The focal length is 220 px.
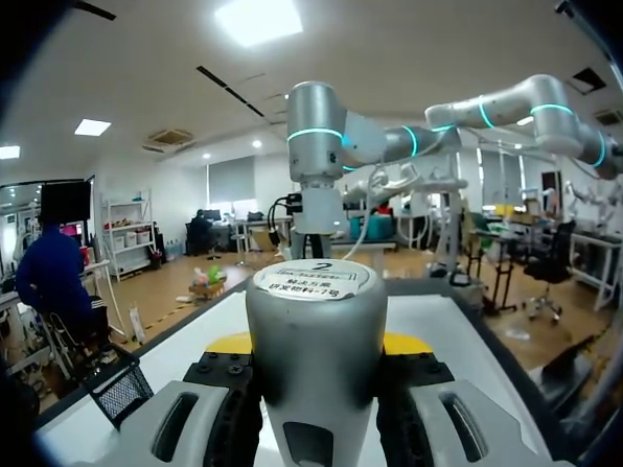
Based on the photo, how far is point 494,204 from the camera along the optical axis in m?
3.499

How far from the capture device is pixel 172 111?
8.032ft

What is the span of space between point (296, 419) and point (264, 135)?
4625mm

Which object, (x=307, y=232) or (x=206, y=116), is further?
(x=206, y=116)

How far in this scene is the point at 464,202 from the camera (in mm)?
3812

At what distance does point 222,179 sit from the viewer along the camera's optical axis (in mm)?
5338

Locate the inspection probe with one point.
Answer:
(316, 346)

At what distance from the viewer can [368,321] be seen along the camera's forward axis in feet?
0.213

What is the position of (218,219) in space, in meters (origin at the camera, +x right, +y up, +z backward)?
(-2.393, 0.358, -5.376)

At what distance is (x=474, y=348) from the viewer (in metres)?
0.259

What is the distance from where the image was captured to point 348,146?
0.395m

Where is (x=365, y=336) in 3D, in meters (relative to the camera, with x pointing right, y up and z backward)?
(0.017, -0.033, -0.065)

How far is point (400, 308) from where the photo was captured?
45.4 centimetres

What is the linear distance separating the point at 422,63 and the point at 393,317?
2.731 meters

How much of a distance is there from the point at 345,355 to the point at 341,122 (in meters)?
0.392

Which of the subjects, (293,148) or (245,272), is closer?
(293,148)

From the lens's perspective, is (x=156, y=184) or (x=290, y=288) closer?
(x=290, y=288)

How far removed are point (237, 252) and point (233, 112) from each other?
131.99 inches
